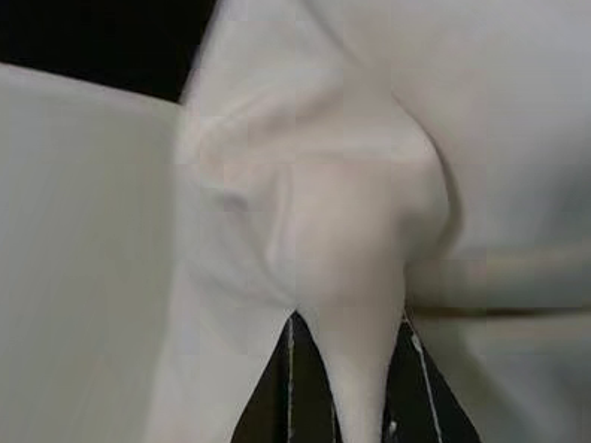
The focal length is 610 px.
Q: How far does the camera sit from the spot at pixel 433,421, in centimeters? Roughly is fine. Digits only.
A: 8
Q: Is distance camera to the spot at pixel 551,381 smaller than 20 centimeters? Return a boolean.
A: True
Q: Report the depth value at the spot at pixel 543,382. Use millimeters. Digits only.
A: 101
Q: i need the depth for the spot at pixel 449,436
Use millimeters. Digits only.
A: 74
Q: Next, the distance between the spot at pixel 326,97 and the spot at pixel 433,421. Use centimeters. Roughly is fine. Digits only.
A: 6
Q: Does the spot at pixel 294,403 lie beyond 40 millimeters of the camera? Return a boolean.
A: True
